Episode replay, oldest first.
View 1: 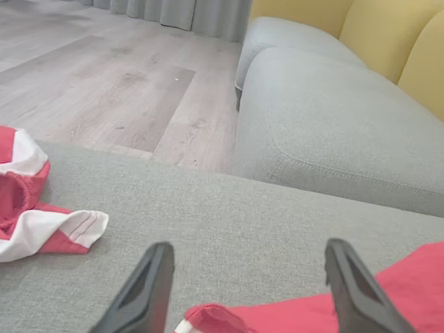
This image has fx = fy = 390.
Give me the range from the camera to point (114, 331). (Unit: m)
0.07m
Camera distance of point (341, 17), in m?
2.74m
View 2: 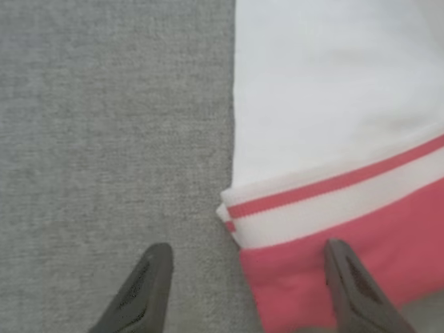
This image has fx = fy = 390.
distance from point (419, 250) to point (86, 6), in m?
0.14m
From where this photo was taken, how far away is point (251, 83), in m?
0.13m
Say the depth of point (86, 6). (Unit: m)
0.14m
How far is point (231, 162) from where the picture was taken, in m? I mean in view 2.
0.13m
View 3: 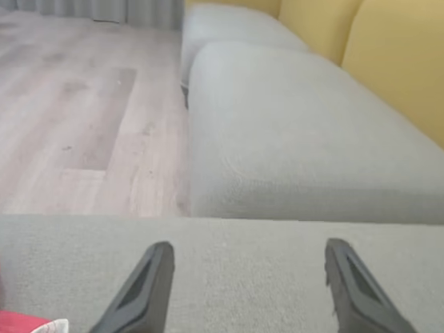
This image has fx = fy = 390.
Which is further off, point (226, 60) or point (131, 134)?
point (131, 134)
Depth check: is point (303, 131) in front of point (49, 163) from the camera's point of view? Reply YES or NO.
YES
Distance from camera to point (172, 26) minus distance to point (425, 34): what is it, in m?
2.60m
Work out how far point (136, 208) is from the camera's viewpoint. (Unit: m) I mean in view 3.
1.12m
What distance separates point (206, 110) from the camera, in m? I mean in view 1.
1.84m
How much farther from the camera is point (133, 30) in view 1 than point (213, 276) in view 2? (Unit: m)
3.03m
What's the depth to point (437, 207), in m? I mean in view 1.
0.66m
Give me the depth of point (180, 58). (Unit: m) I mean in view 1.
2.71m
